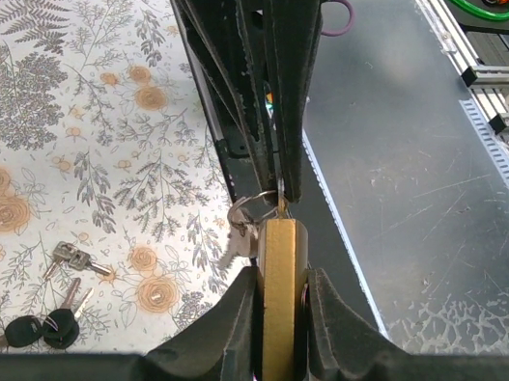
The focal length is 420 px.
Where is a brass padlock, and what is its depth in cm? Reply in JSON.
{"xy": [284, 235], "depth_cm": 11.4}
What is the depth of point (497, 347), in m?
0.538
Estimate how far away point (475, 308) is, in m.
0.555
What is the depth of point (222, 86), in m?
0.161
